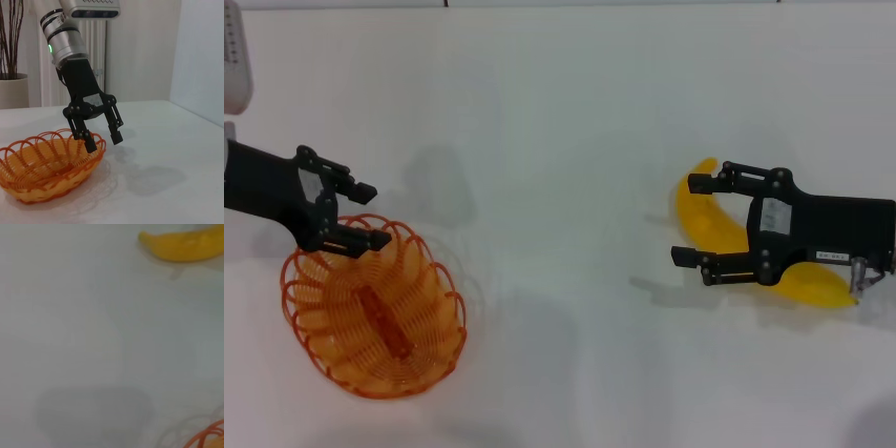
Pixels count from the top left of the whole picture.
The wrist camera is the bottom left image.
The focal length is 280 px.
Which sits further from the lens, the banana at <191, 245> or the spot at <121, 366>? the banana at <191, 245>
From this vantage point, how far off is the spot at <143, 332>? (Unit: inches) 12.6 in
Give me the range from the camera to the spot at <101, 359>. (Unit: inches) 11.8 in
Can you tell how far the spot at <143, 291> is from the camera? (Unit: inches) 14.2 in
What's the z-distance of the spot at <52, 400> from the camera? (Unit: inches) 10.8 in
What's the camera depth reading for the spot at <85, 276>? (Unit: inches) 15.1 in
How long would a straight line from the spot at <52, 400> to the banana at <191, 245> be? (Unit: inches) 10.0 in
